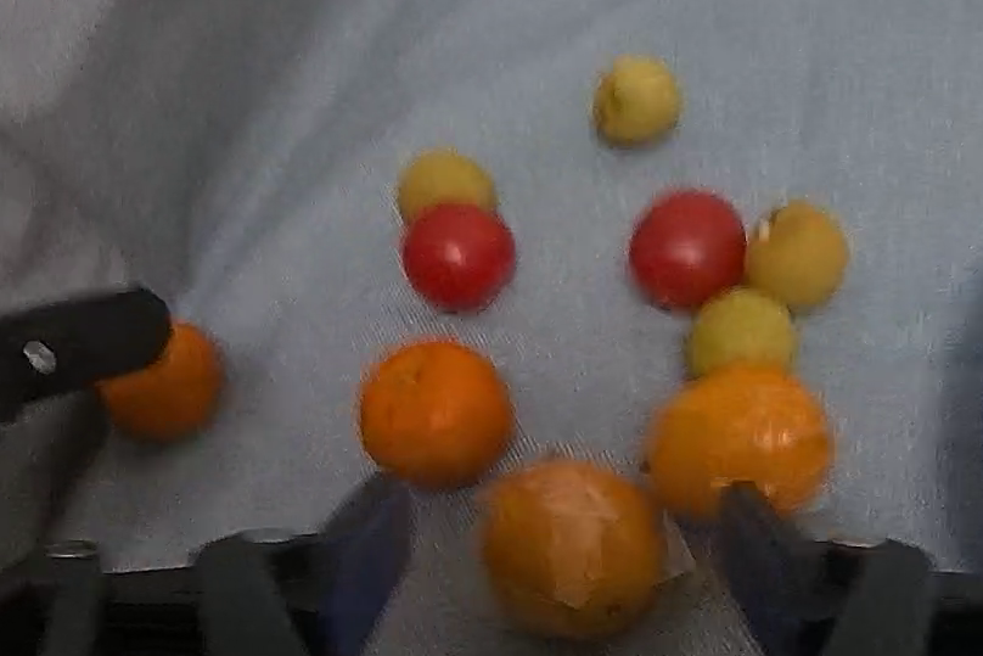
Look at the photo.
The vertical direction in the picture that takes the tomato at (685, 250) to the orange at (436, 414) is down.
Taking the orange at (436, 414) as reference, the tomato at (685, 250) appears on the right side in the photo.
